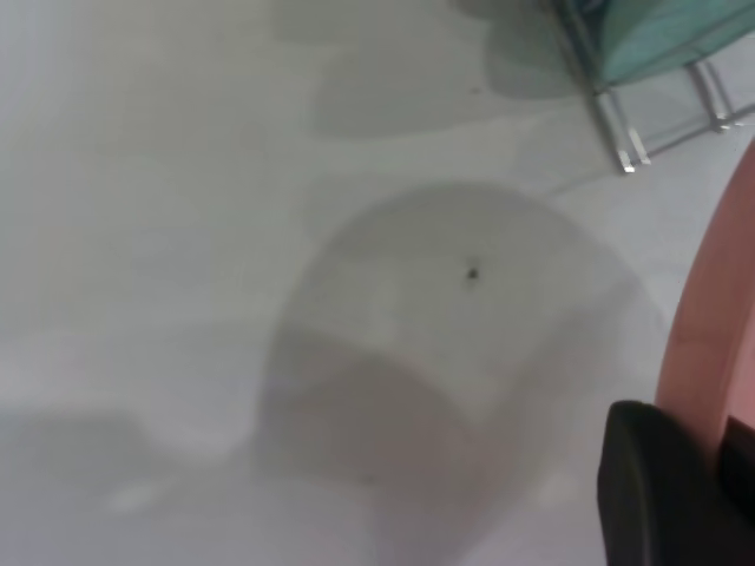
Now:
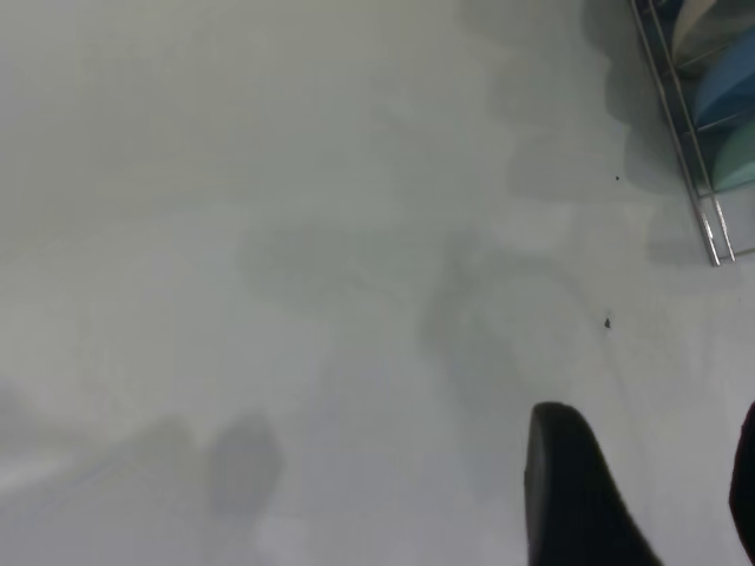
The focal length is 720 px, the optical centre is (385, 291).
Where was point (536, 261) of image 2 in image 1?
[362, 214]
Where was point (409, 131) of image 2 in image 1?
[148, 78]
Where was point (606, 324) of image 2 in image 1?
[472, 275]
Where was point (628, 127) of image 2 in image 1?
[486, 24]
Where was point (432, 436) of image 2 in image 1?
[219, 463]
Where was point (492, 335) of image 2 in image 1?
[303, 319]
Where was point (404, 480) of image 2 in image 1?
[178, 527]
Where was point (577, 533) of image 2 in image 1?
on the gripper
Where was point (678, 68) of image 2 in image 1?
out of view
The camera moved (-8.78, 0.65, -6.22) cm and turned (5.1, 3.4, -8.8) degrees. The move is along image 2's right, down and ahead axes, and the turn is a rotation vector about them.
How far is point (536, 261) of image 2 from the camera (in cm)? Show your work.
Same point in image 1: (362, 214)
Lens distortion: small
Corrected for the turn = (362, 214) rotated by (-5.1, -3.4, 8.8) degrees = (327, 272)
Parallax in x = 327 - 536 = -209 px
Pixels from centre = 327 - 385 = -58 px
Depth = (focal length * move right - pixels from centre * move ahead) / parallax = (720 * (-8.78) - (-58) * (-6.22)) / (-209) = (-6321.6 - 360.76) / (-209) = -6682.36 / (-209) = 32.0 cm
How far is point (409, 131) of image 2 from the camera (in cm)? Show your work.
Same point in image 1: (148, 78)
Lens distortion: small
Corrected for the turn = (148, 78) rotated by (-5.1, -3.4, 8.8) degrees = (137, 106)
Parallax in x = 137 - 409 = -272 px
Pixels from centre = 137 - 385 = -248 px
Depth = (focal length * move right - pixels from centre * move ahead) / parallax = (720 * (-8.78) - (-248) * (-6.22)) / (-272) = (-6321.6 - 1542.56) / (-272) = -7864.16 / (-272) = 28.9 cm
